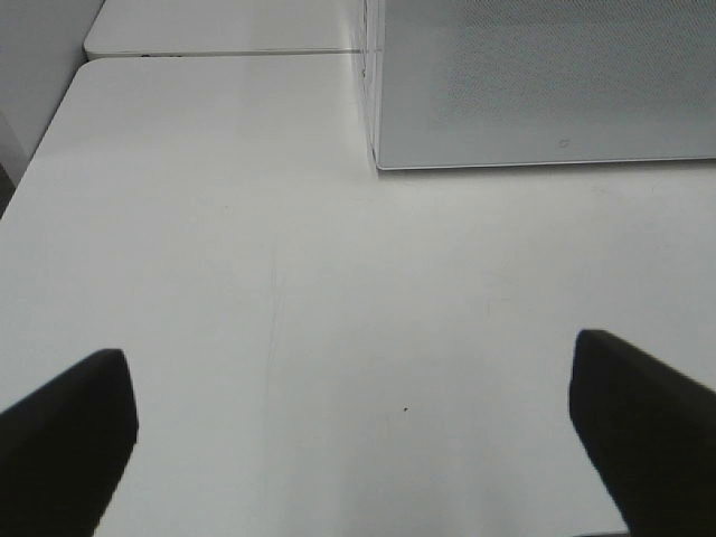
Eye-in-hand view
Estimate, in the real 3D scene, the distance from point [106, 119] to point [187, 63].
Approximately 13.3cm.
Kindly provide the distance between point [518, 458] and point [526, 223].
Approximately 21.9cm.
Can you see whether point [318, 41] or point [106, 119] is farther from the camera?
Point [318, 41].
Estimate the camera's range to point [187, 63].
Approximately 69.1cm.
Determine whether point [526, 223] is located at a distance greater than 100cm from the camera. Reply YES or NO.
NO.
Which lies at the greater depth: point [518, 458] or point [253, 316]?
Point [253, 316].
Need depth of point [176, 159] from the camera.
Approximately 56.8cm.
